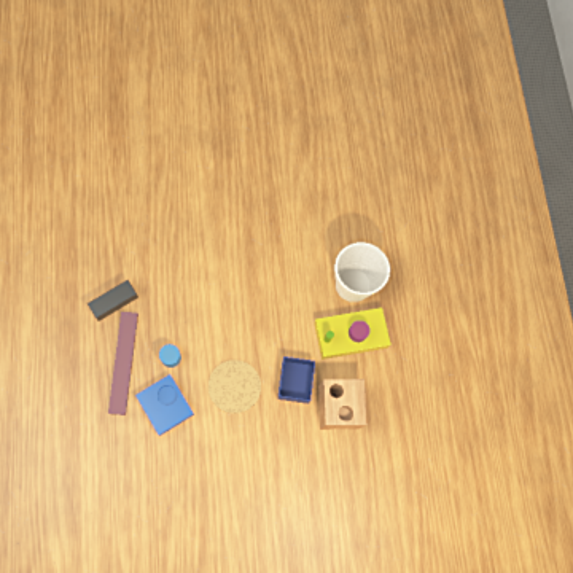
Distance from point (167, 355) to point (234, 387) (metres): 0.119
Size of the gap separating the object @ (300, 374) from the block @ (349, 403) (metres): 0.013
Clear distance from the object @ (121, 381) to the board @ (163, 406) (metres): 0.014
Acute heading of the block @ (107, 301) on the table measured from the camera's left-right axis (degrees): 34
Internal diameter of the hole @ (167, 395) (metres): 0.032
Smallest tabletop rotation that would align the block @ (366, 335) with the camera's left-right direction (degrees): 11
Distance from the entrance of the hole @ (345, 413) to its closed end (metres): 0.027
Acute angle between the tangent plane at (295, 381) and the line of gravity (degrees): 90
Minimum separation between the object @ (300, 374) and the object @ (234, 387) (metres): 0.028
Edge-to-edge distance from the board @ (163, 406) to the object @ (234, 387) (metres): 0.035
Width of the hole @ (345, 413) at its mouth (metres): 0.023
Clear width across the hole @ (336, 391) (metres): 0.022
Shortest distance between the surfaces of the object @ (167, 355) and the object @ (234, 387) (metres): 0.055
